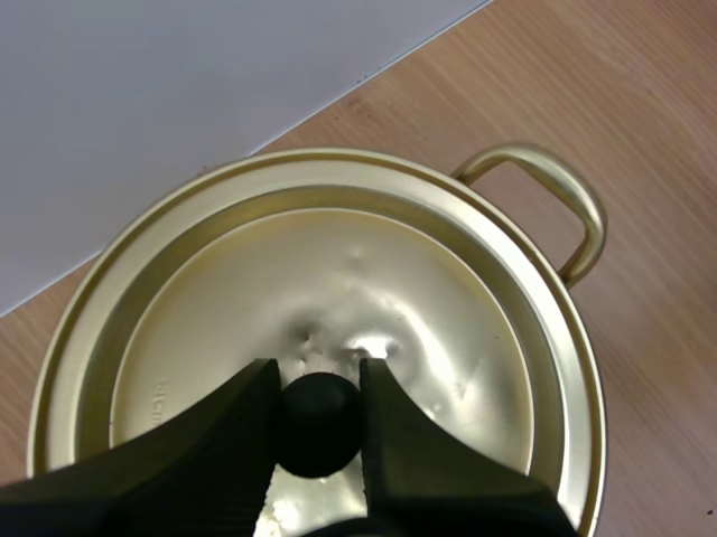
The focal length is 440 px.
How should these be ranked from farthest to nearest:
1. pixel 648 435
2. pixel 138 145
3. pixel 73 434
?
pixel 138 145 > pixel 648 435 > pixel 73 434

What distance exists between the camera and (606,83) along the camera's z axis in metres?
0.244

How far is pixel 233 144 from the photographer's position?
0.740 feet

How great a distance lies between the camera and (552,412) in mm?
137

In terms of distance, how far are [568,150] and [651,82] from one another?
0.068 meters

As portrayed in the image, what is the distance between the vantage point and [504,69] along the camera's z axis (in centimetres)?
24.3

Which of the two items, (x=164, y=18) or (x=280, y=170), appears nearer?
(x=280, y=170)

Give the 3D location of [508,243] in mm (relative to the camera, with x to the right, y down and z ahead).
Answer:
(45, -8, 137)

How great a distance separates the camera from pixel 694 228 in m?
0.228

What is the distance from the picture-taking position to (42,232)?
0.216m

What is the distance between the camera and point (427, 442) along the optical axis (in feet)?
0.242

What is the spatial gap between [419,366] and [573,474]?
0.056m

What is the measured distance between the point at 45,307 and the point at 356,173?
174mm

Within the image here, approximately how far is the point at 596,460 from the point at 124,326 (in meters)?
0.153

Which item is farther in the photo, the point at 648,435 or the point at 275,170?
the point at 648,435

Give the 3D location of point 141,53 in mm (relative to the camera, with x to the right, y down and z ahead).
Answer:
(-124, -119, 238)

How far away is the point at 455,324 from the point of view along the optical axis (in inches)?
5.61

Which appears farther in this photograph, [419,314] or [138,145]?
[138,145]

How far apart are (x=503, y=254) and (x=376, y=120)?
0.419 ft

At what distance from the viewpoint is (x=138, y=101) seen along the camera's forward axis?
0.233 meters

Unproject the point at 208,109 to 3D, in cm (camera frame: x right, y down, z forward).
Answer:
(-8.4, -8.5, 23.2)

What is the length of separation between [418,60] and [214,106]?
0.376 feet

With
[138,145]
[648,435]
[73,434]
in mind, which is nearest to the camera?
[73,434]
